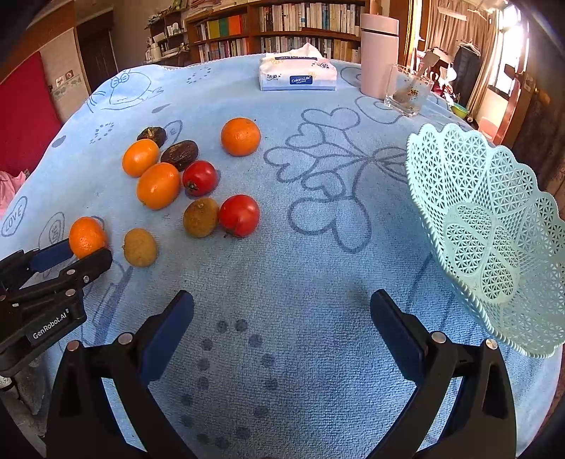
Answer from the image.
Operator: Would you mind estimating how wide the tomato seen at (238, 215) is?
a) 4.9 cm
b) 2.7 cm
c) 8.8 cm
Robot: b
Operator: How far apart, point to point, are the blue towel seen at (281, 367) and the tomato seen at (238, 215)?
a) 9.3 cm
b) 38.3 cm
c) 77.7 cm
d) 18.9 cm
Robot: a
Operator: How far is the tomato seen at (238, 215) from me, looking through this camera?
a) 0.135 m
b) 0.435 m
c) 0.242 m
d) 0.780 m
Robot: a
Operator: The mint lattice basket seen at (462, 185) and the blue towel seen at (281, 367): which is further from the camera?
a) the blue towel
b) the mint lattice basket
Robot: b
